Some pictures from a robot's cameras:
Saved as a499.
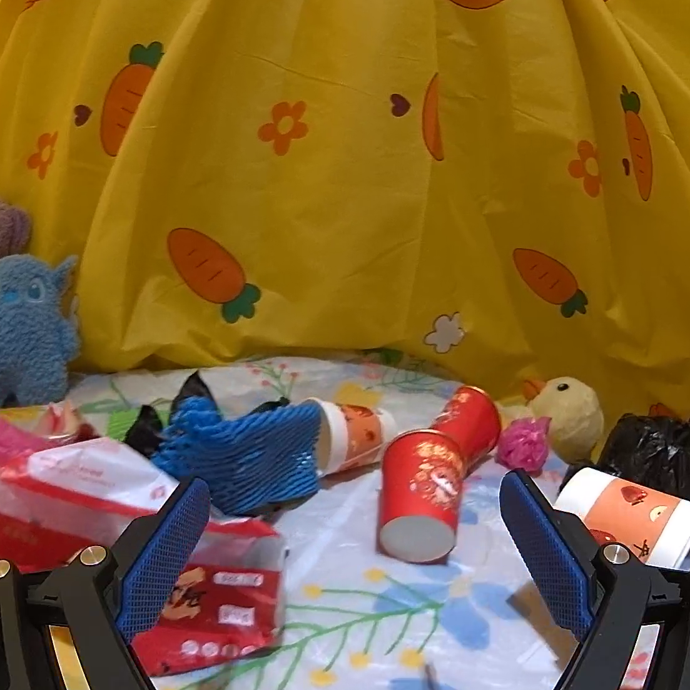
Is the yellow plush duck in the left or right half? right
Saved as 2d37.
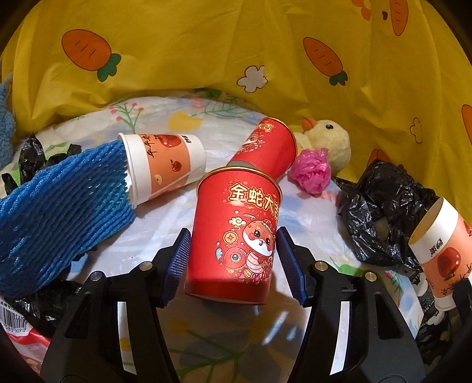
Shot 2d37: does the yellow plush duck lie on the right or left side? right
